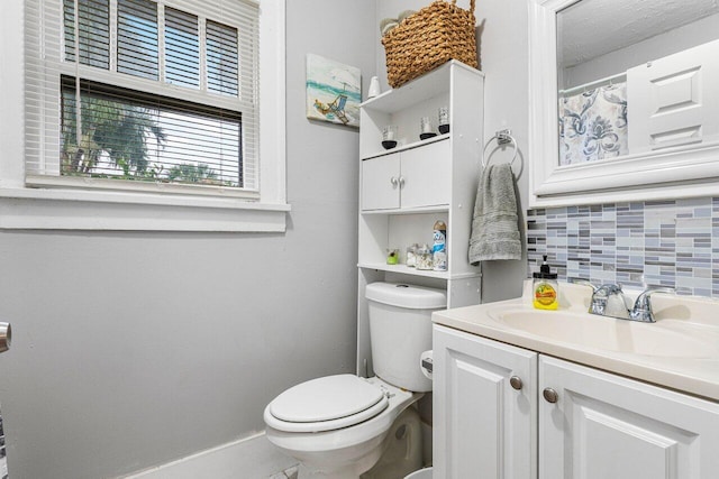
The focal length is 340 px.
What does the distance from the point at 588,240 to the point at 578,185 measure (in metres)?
0.17

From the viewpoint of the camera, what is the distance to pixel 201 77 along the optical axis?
1.46m

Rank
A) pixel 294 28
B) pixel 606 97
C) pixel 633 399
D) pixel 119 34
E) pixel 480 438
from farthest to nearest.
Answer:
1. pixel 294 28
2. pixel 119 34
3. pixel 606 97
4. pixel 480 438
5. pixel 633 399

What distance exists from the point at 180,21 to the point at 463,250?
1461 millimetres

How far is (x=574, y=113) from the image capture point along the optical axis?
1105mm

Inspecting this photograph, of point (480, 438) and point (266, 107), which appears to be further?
point (266, 107)

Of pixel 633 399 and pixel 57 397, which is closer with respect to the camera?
pixel 633 399

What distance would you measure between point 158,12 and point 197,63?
207mm

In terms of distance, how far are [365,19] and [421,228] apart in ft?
3.91

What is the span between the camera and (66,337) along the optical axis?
1.17m

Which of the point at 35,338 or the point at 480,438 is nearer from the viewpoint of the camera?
the point at 480,438

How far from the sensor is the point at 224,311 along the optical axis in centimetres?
145

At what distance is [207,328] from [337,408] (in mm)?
642

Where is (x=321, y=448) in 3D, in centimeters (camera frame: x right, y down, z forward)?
(-12, 65, 107)

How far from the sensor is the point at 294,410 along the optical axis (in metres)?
1.16

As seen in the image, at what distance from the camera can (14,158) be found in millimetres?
1102

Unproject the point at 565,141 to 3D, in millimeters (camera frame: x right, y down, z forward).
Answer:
(669, -317, 1120)

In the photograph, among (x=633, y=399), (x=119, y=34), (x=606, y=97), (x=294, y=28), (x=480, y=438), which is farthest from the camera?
(x=294, y=28)

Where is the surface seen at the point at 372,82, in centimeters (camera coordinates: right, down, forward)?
(6, -76, 167)

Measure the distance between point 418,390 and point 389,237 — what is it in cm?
77

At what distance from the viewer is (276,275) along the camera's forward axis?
1.58m

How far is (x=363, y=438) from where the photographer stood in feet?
3.71

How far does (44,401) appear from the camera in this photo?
3.74 ft
